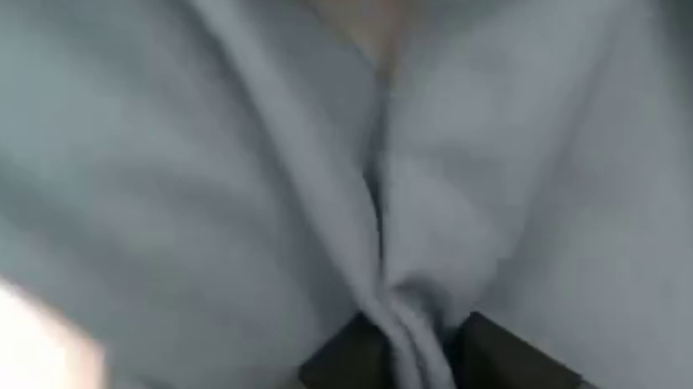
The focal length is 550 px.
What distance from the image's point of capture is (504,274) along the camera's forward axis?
0.10 meters

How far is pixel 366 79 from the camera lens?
0.11 meters

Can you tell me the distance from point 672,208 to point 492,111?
0.151 feet

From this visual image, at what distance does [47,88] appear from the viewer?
0.344ft

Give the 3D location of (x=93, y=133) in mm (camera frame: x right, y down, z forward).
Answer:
(-47, -11, 103)

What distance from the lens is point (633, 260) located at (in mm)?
110

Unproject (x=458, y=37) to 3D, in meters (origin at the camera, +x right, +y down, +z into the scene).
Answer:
(0.023, -0.031, 0.112)

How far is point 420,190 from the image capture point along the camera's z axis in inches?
4.01

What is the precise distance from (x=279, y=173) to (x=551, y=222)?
5.6cm

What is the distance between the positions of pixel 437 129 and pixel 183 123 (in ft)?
0.16

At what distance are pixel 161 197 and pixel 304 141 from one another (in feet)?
0.09

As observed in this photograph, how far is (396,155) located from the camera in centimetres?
10.4

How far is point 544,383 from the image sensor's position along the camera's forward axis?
2.78 inches

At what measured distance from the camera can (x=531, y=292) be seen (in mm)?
105

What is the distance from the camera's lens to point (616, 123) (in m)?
0.12

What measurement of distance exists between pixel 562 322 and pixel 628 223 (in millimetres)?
26

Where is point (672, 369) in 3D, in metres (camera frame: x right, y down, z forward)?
(0.067, 0.036, 0.106)

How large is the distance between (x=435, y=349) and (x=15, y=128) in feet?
0.28
